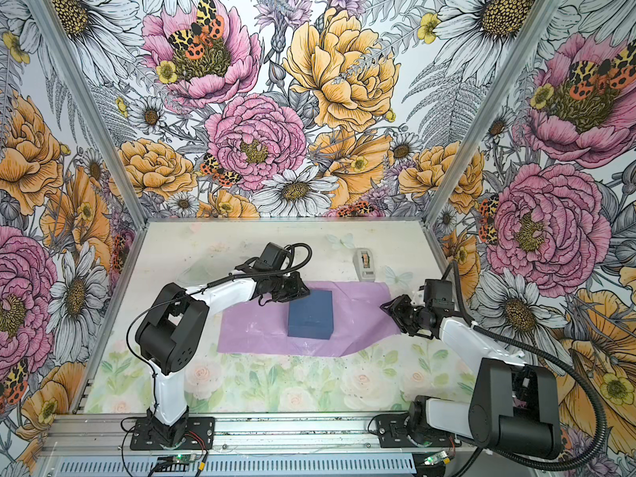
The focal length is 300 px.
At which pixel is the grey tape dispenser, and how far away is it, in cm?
(363, 257), 106.1 cm
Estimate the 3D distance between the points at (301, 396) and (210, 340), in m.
0.311
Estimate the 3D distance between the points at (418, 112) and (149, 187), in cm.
98.1
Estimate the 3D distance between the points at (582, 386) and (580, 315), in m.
0.360
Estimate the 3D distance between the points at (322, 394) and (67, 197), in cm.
88.5
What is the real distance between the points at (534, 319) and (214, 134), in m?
1.065
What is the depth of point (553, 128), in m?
0.734
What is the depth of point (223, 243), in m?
1.165
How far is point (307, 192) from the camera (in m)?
1.193
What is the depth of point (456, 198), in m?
1.116
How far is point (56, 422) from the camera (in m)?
0.786
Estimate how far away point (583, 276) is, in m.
0.660
